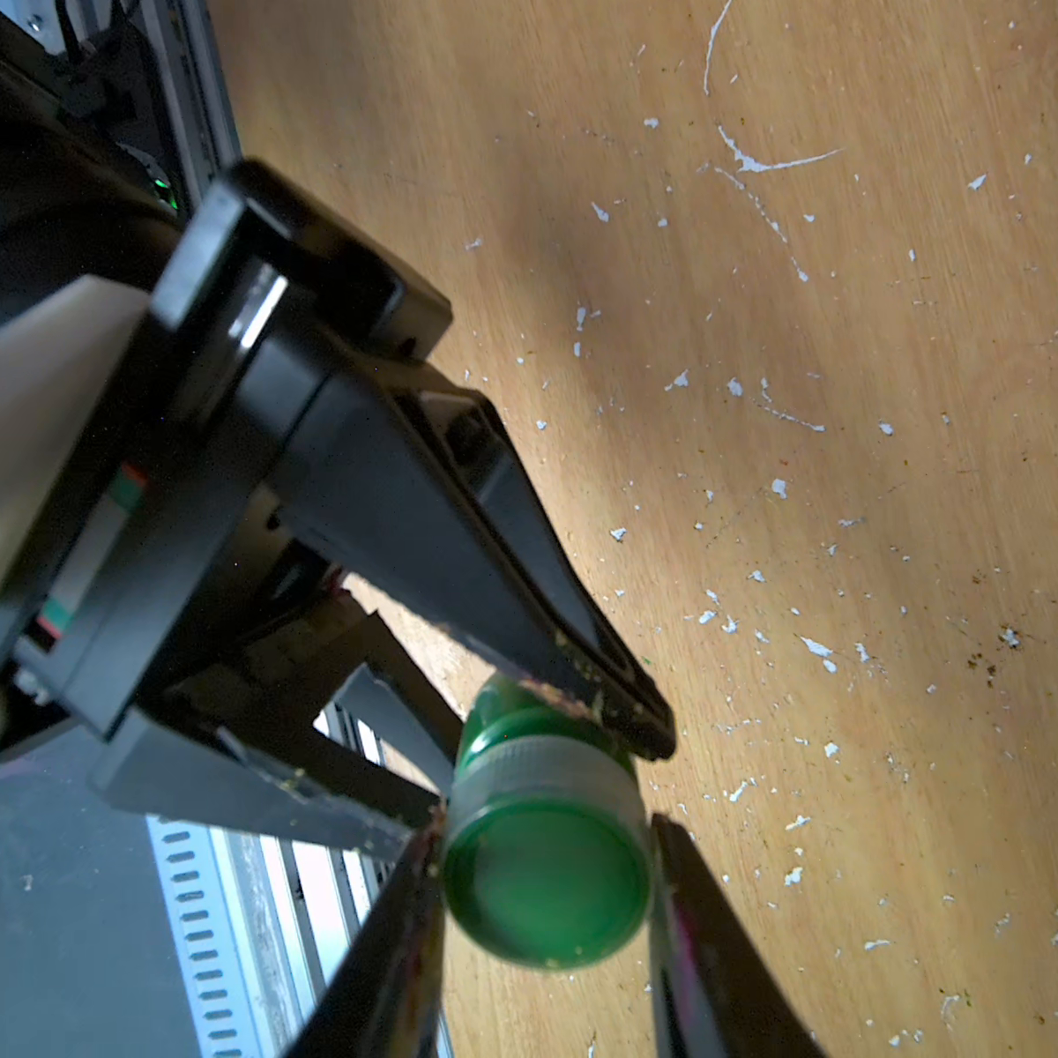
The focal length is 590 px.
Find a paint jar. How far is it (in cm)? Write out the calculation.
Pixel: (548, 831)
Opposite edges: (447, 814), (649, 833)
Size in pixels = sqrt((649 - 447)^2 + (833 - 814)^2) = 203 px
Physical size: about 2.9 cm
Depth = focal length * physical size / size in pixels = 590 * 2.9 / 203 = 8.4 cm
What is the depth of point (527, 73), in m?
0.299
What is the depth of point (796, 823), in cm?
28.3
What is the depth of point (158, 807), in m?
0.096
